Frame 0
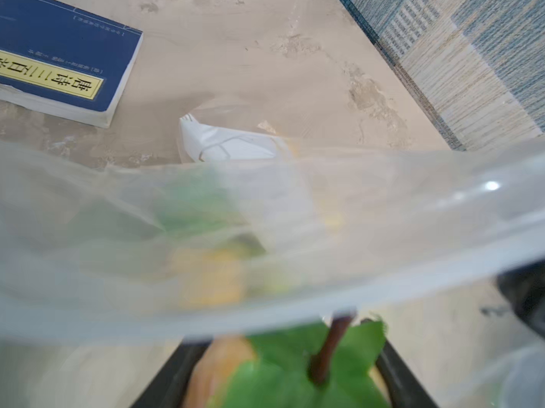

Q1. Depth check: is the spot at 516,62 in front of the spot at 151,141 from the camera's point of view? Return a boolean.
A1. false

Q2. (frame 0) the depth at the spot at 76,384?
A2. Roughly 20.4 cm.

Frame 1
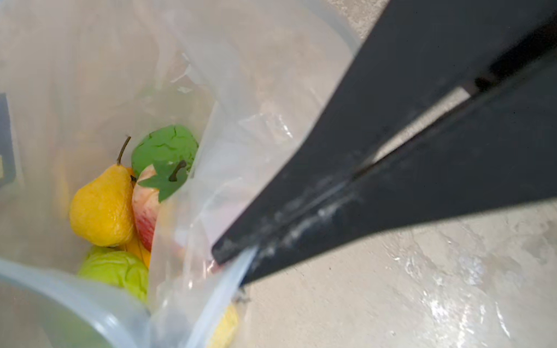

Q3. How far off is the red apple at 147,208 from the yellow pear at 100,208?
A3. Somewhere around 3.9 cm.

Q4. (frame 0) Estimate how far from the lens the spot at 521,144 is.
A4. It's roughly 42.5 cm from the lens.

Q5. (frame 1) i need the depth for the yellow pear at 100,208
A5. It's 26.4 cm away.

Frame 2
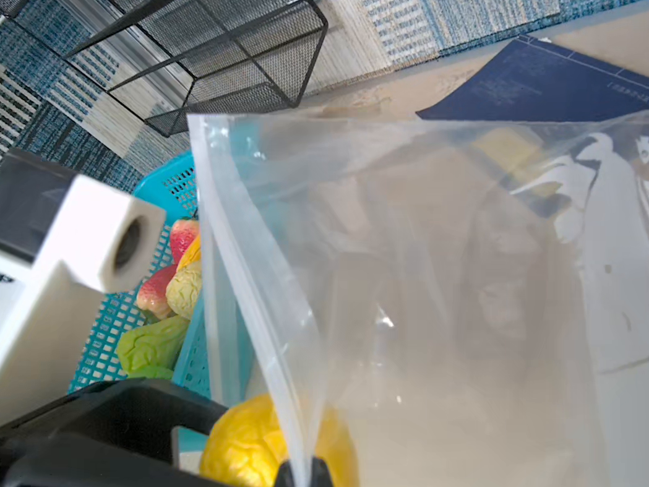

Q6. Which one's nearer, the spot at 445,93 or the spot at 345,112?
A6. I'd say the spot at 445,93.

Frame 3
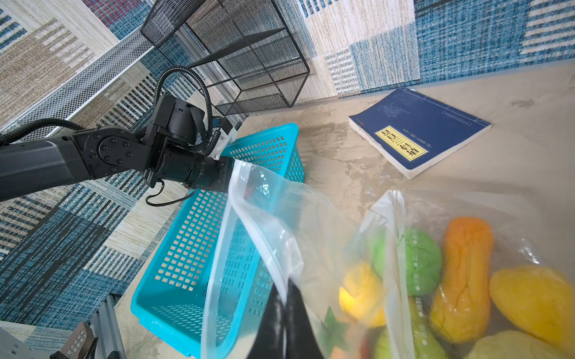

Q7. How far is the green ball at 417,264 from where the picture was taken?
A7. The green ball at 417,264 sits about 21.1 cm away.

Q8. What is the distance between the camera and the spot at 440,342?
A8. That's 17.6 cm.

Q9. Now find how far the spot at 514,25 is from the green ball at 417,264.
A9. Just about 39.3 cm.

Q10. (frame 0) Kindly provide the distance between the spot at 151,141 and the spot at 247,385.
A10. approx 26.7 cm

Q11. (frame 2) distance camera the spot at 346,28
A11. Approximately 55.5 cm.

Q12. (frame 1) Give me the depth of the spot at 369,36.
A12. I'd say 6.9 cm.

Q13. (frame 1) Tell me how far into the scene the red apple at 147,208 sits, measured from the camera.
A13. I'd say 26.6 cm.

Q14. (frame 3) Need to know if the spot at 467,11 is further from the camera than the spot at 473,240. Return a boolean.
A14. true

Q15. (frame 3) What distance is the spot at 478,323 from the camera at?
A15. It's about 17.0 cm away.

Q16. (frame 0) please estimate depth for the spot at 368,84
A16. The depth is 44.1 cm.

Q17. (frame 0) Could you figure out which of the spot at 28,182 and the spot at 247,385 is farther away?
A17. The spot at 28,182 is the farther one.

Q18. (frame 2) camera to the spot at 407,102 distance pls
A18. 49.8 cm from the camera.

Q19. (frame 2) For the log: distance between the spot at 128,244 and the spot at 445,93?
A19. 41.5 cm

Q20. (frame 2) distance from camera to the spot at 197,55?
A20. Approximately 68.5 cm.

